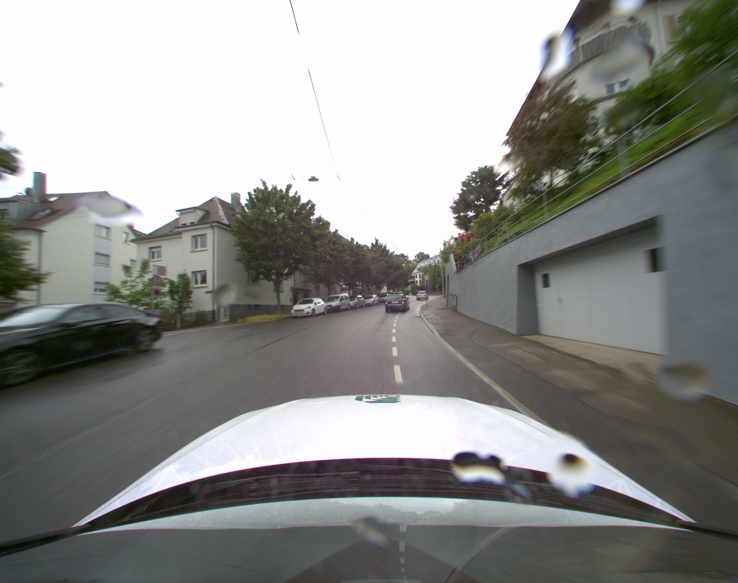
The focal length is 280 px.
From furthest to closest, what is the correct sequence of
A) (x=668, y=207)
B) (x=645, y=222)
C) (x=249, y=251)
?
(x=249, y=251)
(x=645, y=222)
(x=668, y=207)

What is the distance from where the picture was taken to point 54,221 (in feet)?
77.1

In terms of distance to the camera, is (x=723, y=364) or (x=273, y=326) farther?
(x=273, y=326)

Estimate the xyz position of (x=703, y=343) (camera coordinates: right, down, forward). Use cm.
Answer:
(420, 67, 352)

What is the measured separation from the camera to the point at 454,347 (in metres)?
7.55

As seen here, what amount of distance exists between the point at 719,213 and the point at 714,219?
8 cm

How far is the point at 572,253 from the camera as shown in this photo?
6.91 m

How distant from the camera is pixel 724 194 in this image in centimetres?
336

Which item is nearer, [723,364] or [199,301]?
[723,364]

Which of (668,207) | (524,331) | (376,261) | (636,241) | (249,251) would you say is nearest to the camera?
(668,207)

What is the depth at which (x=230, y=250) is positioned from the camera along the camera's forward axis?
22.1 m

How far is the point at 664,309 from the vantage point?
4014mm

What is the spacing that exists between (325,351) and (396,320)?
8618mm

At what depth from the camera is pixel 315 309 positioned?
71.1 ft

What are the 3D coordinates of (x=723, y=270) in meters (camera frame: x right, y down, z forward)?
(4.23, -0.24, 3.34)

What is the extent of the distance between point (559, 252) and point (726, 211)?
3761 mm

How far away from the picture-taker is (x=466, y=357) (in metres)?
6.36

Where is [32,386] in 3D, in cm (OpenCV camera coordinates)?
(-603, 169, 488)

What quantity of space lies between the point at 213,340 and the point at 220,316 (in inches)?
503

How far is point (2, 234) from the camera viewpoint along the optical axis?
9.99 metres

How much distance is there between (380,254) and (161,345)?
45449mm

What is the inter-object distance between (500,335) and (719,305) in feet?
17.3
